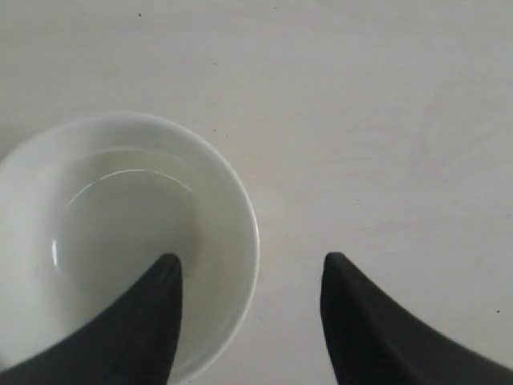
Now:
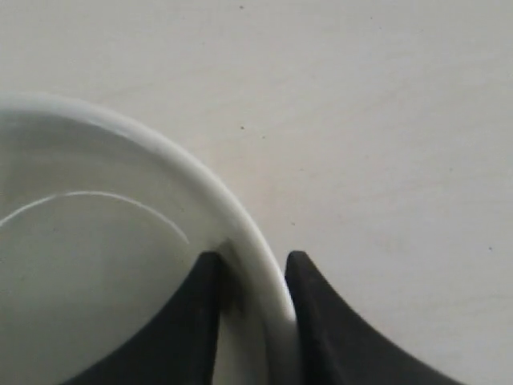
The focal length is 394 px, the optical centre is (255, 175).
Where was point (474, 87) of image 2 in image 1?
[347, 112]
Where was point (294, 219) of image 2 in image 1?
[247, 186]
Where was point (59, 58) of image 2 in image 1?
[114, 93]
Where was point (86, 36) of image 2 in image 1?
[129, 82]
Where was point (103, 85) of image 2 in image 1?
[138, 109]
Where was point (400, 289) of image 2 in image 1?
[309, 227]
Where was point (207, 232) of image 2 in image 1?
[196, 188]
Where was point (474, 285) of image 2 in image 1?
[352, 226]
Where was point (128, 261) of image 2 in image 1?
[151, 206]
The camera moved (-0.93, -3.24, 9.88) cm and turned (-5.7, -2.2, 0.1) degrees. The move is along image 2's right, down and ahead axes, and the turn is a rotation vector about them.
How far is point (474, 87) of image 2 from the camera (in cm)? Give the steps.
Same point in image 1: (347, 112)
Lens distortion: small
Without the rotation = (347, 112) rotated by (5.7, 2.2, -0.1) degrees = (365, 70)
Shift in x = 365 - 474 = -109 px
Pixels from centre = 365 - 255 = 110 px
Depth = (focal length * move right - pixels from centre * move ahead) / shift = (394 * (-0.93) - 110 * 9.88) / (-109) = (-366.42 - 1086.8) / (-109) = -1453.22 / (-109) = 13.3 cm
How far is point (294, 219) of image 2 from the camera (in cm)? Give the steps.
Same point in image 1: (247, 186)
Lens distortion: small
Without the rotation = (247, 186) rotated by (5.7, 2.2, -0.1) degrees = (262, 147)
Shift in y = 147 - 219 = -72 px
Pixels from centre = 147 - 175 = -28 px
Depth = (focal length * move down - pixels from centre * move ahead) / shift = (394 * (-3.24) - (-28) * 9.88) / (-72) = (-1276.56 - (-276.64)) / (-72) = -999.92 / (-72) = 13.9 cm
